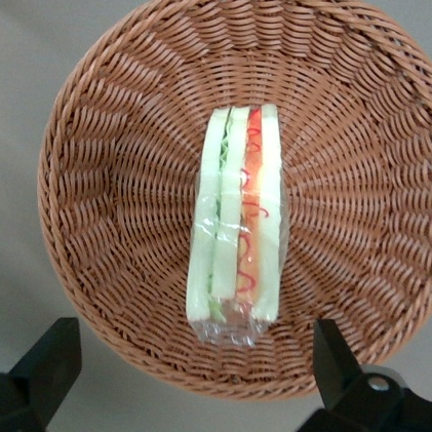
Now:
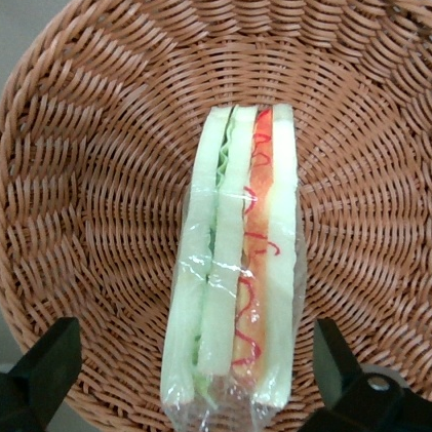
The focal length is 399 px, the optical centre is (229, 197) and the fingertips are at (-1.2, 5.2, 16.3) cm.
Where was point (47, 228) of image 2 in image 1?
[88, 211]
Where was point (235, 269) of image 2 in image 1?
[236, 227]
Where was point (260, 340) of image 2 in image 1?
[255, 274]
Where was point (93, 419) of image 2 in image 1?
[132, 359]
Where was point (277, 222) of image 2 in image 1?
[266, 193]
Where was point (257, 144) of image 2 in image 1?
[250, 136]
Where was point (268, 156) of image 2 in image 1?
[258, 145]
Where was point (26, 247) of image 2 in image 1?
[73, 226]
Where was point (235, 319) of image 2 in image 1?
[237, 262]
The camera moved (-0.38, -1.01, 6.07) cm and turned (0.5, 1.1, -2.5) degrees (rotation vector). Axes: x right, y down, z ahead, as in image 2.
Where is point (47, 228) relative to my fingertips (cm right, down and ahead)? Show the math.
Match in image 1: (88, 211)
Lens distortion: small
Corrected for the turn = (88, 211) rotated by (-0.5, -1.1, 2.5) degrees = (79, 208)
Shift in x = 79 - 47 = 32 px
Pixels from centre = 79 - 229 = -150 px
Depth = (focal length × move right - pixels from centre × move ahead) / shift = (399 × (-0.38) - (-150) × 6.07) / 32 = (-151.62 - (-910.5)) / 32 = 758.88 / 32 = 23.7 cm
Right of the camera = (x - centre x) × depth / focal length = (47 - 229) × 23.7 / 399 = -10.8 cm
Down from the camera = (y - centre y) × depth / focal length = (228 - 197) × 23.7 / 399 = 1.8 cm
From the fingertips = (right, down, depth) - fingertips = (-10.8, 1.8, 23.7) - (-1.2, 5.2, 16.3) = (-9.6, -3.4, 7.4) cm
Between the fingers? no
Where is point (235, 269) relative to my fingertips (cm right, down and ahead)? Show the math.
Match in image 1: (236, 227)
Lens distortion: small
Corrected for the turn = (236, 227) rotated by (-0.5, -1.1, 2.5) degrees = (227, 231)
Shift in y = 231 - 269 = -38 px
Pixels from centre = 231 - 197 = 34 px
Depth = (focal length × move down - pixels from centre × move ahead) / shift = (399 × (-1.01) - 34 × 6.07) / (-38) = (-402.99 - 206.38) / (-38) = -609.37 / (-38) = 16.0 cm
Right of the camera = (x - centre x) × depth / focal length = (235 - 229) × 16.0 / 399 = 0.2 cm
Down from the camera = (y - centre y) × depth / focal length = (269 - 197) × 16.0 / 399 = 2.9 cm
From the fingertips = (right, down, depth) - fingertips = (0.2, 2.9, 16.0) - (-1.2, 5.2, 16.3) = (1.4, -2.3, -0.3) cm
Between the fingers? no
